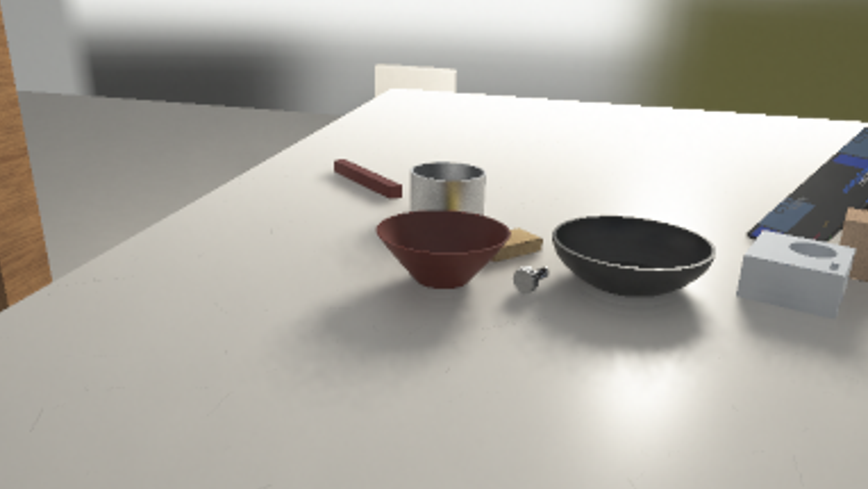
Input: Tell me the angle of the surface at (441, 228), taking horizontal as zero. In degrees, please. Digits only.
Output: 53
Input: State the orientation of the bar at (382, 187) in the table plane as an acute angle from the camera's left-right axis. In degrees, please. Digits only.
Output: 56
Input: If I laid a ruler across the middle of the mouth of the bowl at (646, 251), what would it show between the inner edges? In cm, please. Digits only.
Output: 11.8
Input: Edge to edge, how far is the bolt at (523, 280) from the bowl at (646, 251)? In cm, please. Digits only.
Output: 1.2
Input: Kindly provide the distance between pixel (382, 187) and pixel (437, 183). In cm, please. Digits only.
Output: 10.5
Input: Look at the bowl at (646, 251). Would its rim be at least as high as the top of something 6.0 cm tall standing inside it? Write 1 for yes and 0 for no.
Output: 0
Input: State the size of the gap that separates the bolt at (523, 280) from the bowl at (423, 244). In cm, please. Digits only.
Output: 1.9
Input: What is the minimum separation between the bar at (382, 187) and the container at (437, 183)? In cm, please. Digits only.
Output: 2.8
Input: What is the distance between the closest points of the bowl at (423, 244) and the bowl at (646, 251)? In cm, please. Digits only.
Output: 3.4
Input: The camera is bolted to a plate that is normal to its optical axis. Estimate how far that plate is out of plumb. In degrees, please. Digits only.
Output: 20
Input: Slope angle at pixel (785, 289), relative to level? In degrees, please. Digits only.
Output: 90
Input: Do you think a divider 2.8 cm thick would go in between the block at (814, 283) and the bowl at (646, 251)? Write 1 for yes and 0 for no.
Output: 0
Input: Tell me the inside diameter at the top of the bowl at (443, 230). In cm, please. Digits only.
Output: 9.6
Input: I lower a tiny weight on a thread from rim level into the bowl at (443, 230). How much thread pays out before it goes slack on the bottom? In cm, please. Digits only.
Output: 3.5
